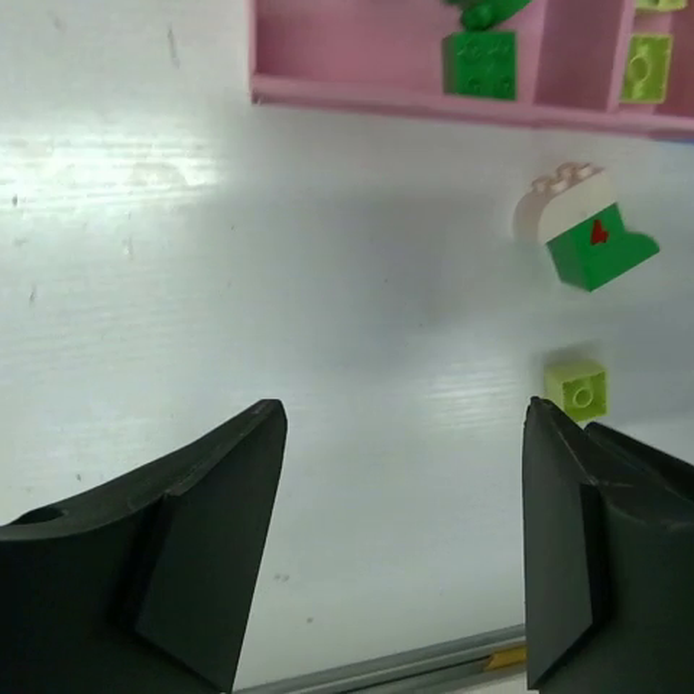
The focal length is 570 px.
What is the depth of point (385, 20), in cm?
26.9
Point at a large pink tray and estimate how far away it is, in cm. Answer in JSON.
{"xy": [362, 58], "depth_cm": 27.2}
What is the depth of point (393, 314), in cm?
31.8
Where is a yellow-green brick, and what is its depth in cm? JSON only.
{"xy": [576, 388], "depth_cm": 34.1}
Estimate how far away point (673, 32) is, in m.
0.300
